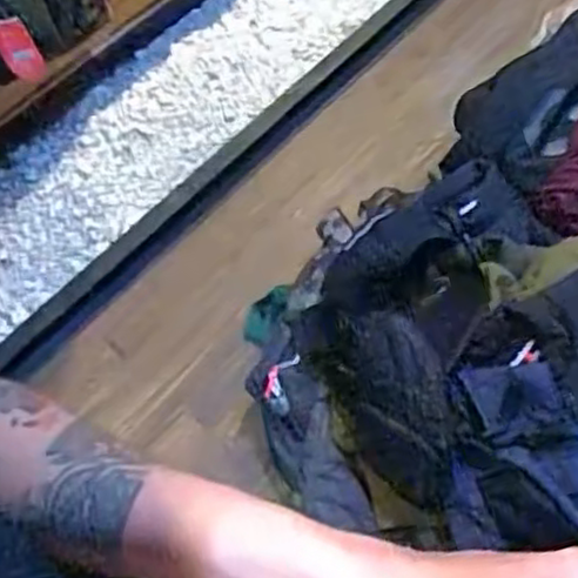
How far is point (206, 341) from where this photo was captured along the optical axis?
1722 mm

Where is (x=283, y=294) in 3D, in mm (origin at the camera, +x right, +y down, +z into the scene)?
(-7, 6, 1552)

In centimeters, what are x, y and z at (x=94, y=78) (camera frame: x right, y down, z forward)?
(-48.9, -53.8, 202.6)

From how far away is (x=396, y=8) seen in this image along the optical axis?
75.04 inches

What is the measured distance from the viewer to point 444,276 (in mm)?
1326

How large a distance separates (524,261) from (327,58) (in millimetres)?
821

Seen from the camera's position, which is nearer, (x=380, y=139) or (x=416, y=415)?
(x=416, y=415)

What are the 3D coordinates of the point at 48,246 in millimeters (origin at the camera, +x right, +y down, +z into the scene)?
(-511, -99, 1769)

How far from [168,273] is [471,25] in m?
0.937

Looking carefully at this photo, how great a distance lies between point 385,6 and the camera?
1.910m

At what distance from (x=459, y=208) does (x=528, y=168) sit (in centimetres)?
14.1

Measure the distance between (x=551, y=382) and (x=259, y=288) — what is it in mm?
708

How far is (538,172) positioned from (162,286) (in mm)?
837

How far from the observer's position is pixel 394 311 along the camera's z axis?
1.319 metres

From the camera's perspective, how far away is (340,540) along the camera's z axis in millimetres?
351

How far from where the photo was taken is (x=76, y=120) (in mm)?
1921

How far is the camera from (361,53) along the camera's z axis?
72.68 inches

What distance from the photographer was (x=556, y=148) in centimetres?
134.4

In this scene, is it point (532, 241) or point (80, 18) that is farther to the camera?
point (80, 18)

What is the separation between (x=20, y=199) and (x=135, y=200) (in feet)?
0.848
